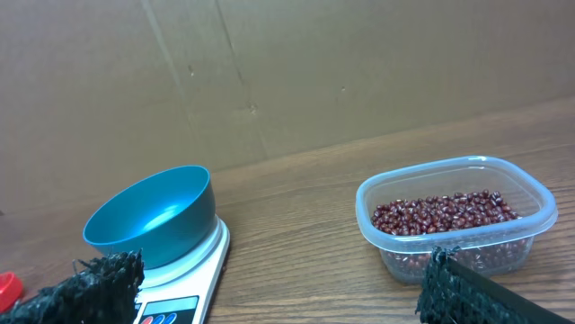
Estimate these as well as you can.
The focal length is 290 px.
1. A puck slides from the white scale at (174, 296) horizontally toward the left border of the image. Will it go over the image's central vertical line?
No.
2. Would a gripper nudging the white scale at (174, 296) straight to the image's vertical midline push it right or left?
Right.
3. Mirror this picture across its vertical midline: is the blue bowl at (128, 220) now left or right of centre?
Right.
